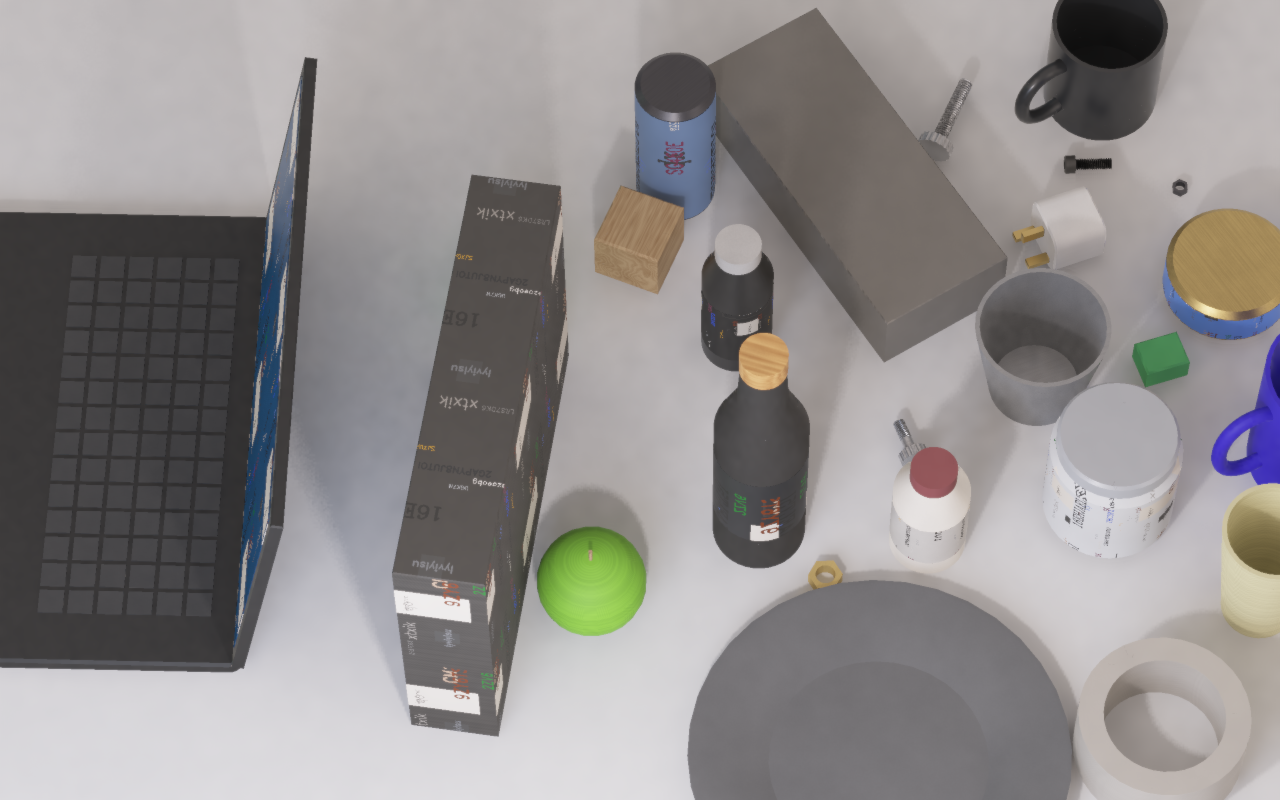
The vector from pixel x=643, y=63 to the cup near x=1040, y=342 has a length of 0.34 meters.
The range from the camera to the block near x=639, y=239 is 3.01 meters.
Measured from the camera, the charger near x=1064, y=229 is 3.02 meters away.
